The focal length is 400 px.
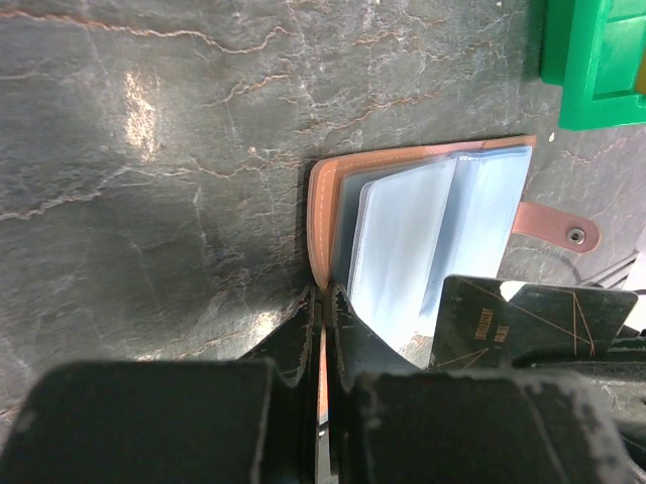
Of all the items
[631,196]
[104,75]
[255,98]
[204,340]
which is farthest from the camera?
[631,196]

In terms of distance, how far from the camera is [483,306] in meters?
0.127

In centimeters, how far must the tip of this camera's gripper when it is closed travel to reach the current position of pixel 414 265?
5.2

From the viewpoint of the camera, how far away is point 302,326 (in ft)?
0.332

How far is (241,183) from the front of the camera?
114 millimetres

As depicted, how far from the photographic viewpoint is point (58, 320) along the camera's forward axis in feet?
0.314

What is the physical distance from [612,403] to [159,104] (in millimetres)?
160

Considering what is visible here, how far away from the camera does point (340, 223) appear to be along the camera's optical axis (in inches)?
5.53

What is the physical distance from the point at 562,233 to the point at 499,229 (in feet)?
0.148

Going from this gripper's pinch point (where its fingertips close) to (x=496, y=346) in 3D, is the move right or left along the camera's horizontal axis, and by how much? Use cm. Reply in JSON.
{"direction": "right", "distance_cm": 5.9}

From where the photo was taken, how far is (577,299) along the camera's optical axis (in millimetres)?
119

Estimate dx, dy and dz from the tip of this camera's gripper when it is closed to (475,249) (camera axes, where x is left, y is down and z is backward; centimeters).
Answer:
(-7.8, -1.6, -5.4)

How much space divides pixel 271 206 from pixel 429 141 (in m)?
0.078

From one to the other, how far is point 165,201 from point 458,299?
0.093 meters

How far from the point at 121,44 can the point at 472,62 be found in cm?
13.5

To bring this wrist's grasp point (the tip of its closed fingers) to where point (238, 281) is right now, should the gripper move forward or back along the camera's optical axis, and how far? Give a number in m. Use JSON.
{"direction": "back", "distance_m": 0.022}

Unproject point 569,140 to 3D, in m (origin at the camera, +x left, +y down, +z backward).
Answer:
(-0.162, -0.069, -0.263)

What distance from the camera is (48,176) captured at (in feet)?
0.274

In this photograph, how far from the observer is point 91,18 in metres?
0.078

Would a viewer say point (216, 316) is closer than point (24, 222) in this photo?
No

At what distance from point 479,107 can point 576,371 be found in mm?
116

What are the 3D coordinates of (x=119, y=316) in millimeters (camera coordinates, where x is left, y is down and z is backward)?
(56, 20, -106)

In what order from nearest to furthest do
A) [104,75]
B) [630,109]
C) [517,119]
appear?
[104,75] < [630,109] < [517,119]

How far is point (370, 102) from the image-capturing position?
0.135 metres

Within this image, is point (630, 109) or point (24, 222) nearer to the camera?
point (24, 222)

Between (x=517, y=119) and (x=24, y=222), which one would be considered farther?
(x=517, y=119)

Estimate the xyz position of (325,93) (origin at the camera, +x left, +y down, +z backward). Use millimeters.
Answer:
(1, -46, -121)
